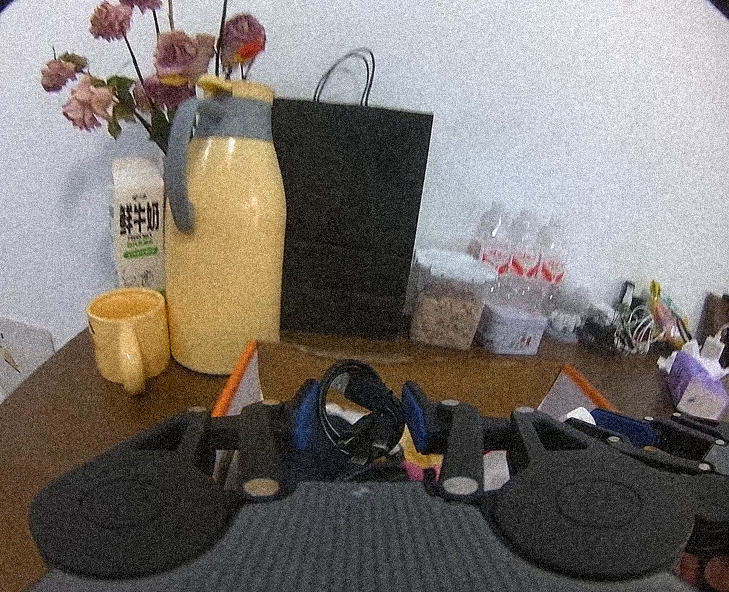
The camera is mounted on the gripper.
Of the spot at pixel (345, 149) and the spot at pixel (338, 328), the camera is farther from the spot at pixel (338, 328).
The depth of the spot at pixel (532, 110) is 49.3 centimeters.
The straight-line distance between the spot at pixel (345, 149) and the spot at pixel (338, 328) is 25.1 centimeters.
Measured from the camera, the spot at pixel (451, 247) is 58.2 centimeters away.
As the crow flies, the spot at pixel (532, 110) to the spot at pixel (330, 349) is 54.9 centimeters.
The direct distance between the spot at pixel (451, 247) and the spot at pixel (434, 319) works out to 16.8 centimeters.
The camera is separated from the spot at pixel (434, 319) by 48.1 centimeters.
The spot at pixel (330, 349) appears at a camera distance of 45.3 centimeters.
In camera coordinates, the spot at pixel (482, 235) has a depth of 55.9 centimeters.
